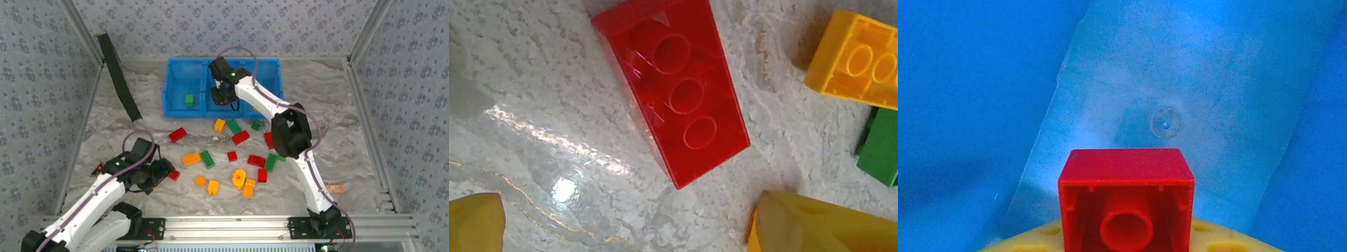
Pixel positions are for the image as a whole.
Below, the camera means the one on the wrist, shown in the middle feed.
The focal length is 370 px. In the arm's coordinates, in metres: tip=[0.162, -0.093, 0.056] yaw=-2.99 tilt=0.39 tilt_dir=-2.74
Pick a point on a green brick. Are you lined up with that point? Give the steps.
Green brick: at (893, 146)
Spot straight below the gripper: (581, 128)
Offset right in the picture ≈ 0.151 m
Offset up in the picture ≈ -0.031 m
Picture right, in the arm's axes = (cos(yaw), sin(yaw)) = (cos(-2.99), sin(-2.99)) = (-0.989, -0.151)
Picture up, in the arm's axes = (-sin(yaw), cos(yaw)) = (0.151, -0.989)
Move = offset right · picture right + offset up · picture up = 0.151 · (-0.989, -0.151) + (-0.031) · (0.151, -0.989) = (-0.154, 0.008) m
Goal = tip + move = (0.162, -0.093) + (-0.154, 0.008) = (0.008, -0.085) m
Distance to move = √((-0.154)² + 0.008²) = 0.154 m
Lined up (within 0.02 m)? 0.154 ≥ 0.02, so no
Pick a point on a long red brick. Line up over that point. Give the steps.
Long red brick: at (671, 94)
Spot straight below the gripper: (581, 128)
Offset right in the picture ≈ 0.025 m
Offset up in the picture ≈ 0.018 m
Picture right, in the arm's axes = (cos(yaw), sin(yaw)) = (cos(-2.99), sin(-2.99)) = (-0.989, -0.151)
Picture up, in the arm's axes = (-sin(yaw), cos(yaw)) = (0.151, -0.989)
Move = offset right · picture right + offset up · picture up = 0.025 · (-0.989, -0.151) + 0.018 · (0.151, -0.989) = (-0.022, -0.022) m
Goal = tip + move = (0.162, -0.093) + (-0.022, -0.022) = (0.140, -0.115) m
Distance to move = √((-0.022)² + (-0.022)²) = 0.031 m
Lined up to begin with (within 0.02 m)? 0.031 ≥ 0.02, so no
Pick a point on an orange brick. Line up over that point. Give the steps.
Orange brick: at (865, 62)
Spot straight below the gripper: (581, 128)
Offset right in the picture ≈ 0.109 m
Offset up in the picture ≈ 0.019 m
Picture right, in the arm's axes = (cos(yaw), sin(yaw)) = (cos(-2.99), sin(-2.99)) = (-0.989, -0.151)
Picture up, in the arm's axes = (-sin(yaw), cos(yaw)) = (0.151, -0.989)
Move = offset right · picture right + offset up · picture up = 0.109 · (-0.989, -0.151) + 0.019 · (0.151, -0.989) = (-0.105, -0.035) m
Goal = tip + move = (0.162, -0.093) + (-0.105, -0.035) = (0.057, -0.128) m
Distance to move = √((-0.105)² + (-0.035)²) = 0.111 m
Lined up to begin with (within 0.02 m)? 0.111 ≥ 0.02, so no
